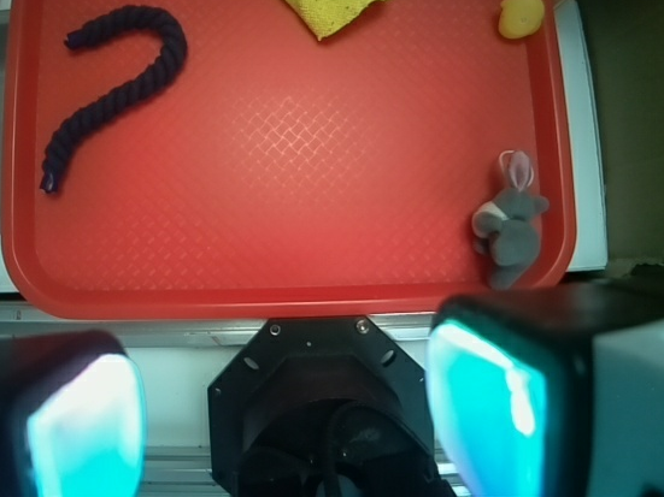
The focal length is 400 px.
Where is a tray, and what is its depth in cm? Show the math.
Position in the image: (285, 279)
Endpoints: (5, 119), (566, 119)
Apparent size = 566 - 5 = 561 px
Actual size ≈ 41.5 cm
Depth = focal length · actual size / apparent size = 400 · 41.5 / 561 = 29.6 cm
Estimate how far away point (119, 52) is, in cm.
29.6
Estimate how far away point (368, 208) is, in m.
0.294
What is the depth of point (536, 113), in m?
0.300
